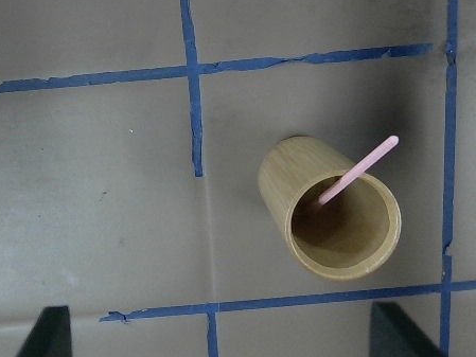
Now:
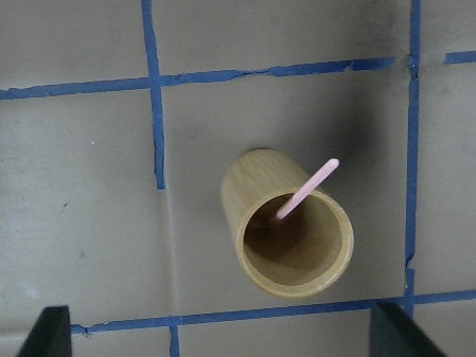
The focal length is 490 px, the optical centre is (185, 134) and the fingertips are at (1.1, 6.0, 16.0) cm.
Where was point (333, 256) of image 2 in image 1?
[379, 239]
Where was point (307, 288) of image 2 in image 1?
[355, 271]
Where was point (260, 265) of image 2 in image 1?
[305, 248]
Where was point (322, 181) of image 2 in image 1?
[374, 162]
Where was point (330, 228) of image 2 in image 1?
[374, 212]
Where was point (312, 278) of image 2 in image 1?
[358, 260]
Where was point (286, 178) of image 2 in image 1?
[332, 162]
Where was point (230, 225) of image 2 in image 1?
[273, 209]
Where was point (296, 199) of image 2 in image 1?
[344, 182]
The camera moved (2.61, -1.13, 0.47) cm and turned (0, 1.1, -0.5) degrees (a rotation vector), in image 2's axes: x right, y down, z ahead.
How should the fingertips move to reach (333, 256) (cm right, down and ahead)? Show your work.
Same point in image 1: (379, 239)
Lens distortion: small
Without the rotation = (379, 239) rotated by (0, -1.1, 0.5) degrees = (367, 240)
Parallax in x = 367 - 333 = 34 px
Pixels from centre = 367 - 185 = 182 px
Depth = (focal length * move right - pixels from centre * move ahead) / parallax = (490 * 2.61 - 182 * 0.47) / 34 = (1278.9 - 85.54) / 34 = 1193.36 / 34 = 35.1 cm
Right of the camera = (x - centre x) * depth / focal length = (333 - 185) * 35.1 / 490 = 10.6 cm
Down from the camera = (y - centre y) * depth / focal length = (256 - 134) * 35.1 / 490 = 8.7 cm
From the fingertips = (right, down, depth) - fingertips = (10.6, 8.7, 35.1) - (1.1, 6.0, 16.0) = (9.5, 2.7, 19.1) cm
If I closed now, would that point be between the fingertips? no
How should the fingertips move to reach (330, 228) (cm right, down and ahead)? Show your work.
Same point in image 1: (374, 212)
Lens distortion: small
Without the rotation = (374, 212) rotated by (0, -1.1, 0.5) degrees = (363, 213)
Parallax in x = 363 - 330 = 33 px
Pixels from centre = 363 - 185 = 178 px
Depth = (focal length * move right - pixels from centre * move ahead) / parallax = (490 * 2.61 - 178 * 0.47) / 33 = (1278.9 - 83.66) / 33 = 1195.24 / 33 = 36.2 cm
Right of the camera = (x - centre x) * depth / focal length = (330 - 185) * 36.2 / 490 = 10.7 cm
Down from the camera = (y - centre y) * depth / focal length = (228 - 134) * 36.2 / 490 = 6.9 cm
From the fingertips = (right, down, depth) - fingertips = (10.7, 6.9, 36.2) - (1.1, 6.0, 16.0) = (9.6, 0.9, 20.2) cm
If I closed now, would that point be between the fingertips? no
